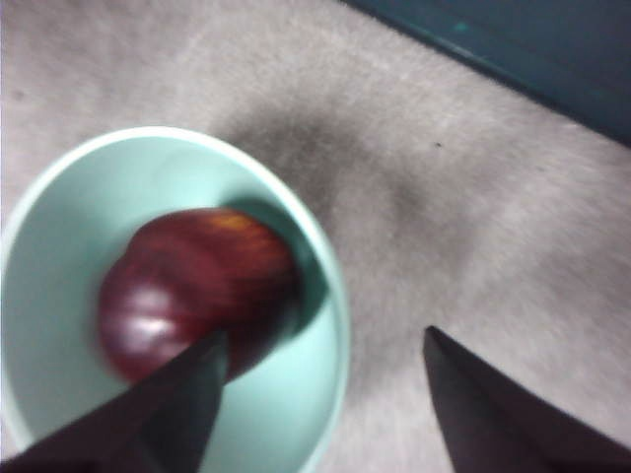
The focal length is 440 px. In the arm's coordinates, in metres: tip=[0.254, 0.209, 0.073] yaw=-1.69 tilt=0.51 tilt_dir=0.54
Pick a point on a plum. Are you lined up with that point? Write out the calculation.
Plum: at (192, 290)
Where the gripper would land: (366, 317)
Error right in the picture: about -0.033 m
Error up in the picture: about 0.014 m
Picture right, in the arm's axes = (cos(yaw), sin(yaw)) = (cos(-1.69), sin(-1.69)) = (-0.119, -0.993)
Picture up, in the arm's axes = (-sin(yaw), cos(yaw)) = (0.993, -0.119)
Move = error right * picture right + error up * picture up = -0.033 * (-0.119, -0.993) + 0.014 * (0.993, -0.119) = (0.018, 0.031) m
New position = tip + move = (0.254, 0.209) + (0.018, 0.031) = (0.272, 0.240) m
Distance to move = sqrt(0.018^2 + 0.031^2) = 0.036 m
Lined up (within 0.02 m)? 0.036 >= 0.02, so no
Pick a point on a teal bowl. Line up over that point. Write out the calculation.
Teal bowl: at (59, 218)
Where the gripper would land: (366, 317)
Error right in the picture: about -0.084 m
Error up in the picture: about 0.034 m
Picture right, in the arm's axes = (cos(yaw), sin(yaw)) = (cos(-1.69), sin(-1.69)) = (-0.119, -0.993)
Picture up, in the arm's axes = (-sin(yaw), cos(yaw)) = (0.993, -0.119)
Move = error right * picture right + error up * picture up = -0.084 * (-0.119, -0.993) + 0.034 * (0.993, -0.119) = (0.044, 0.079) m
New position = tip + move = (0.254, 0.209) + (0.044, 0.079) = (0.298, 0.288) m
Distance to move = sqrt(0.044^2 + 0.079^2) = 0.090 m
Lined up to begin with (within 0.02 m)? 0.090 >= 0.02, so no
